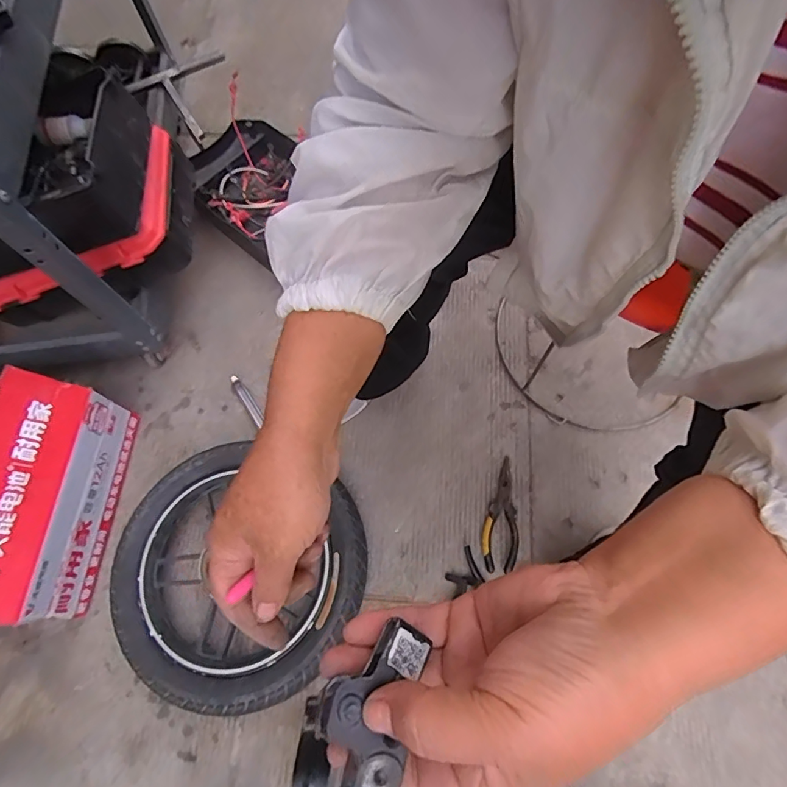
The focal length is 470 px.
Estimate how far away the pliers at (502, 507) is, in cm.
73.3
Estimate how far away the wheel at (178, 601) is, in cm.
69.1
